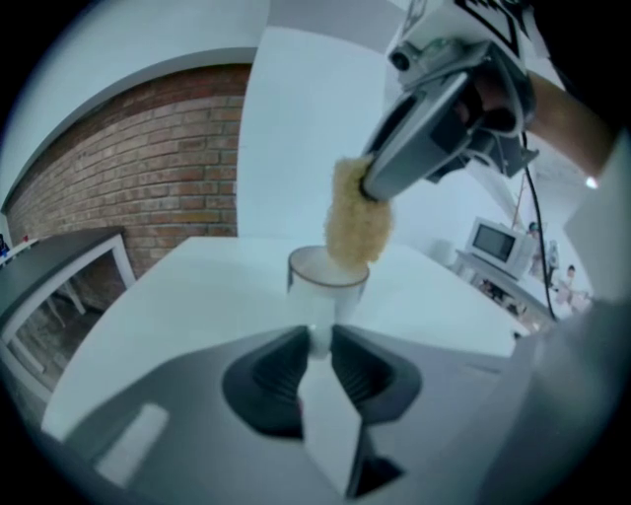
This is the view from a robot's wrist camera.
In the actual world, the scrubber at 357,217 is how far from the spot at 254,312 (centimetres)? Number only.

16.4

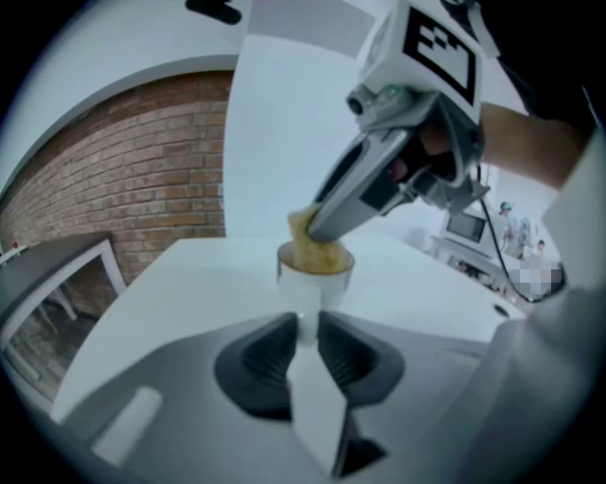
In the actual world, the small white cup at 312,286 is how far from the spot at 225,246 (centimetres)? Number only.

30.0

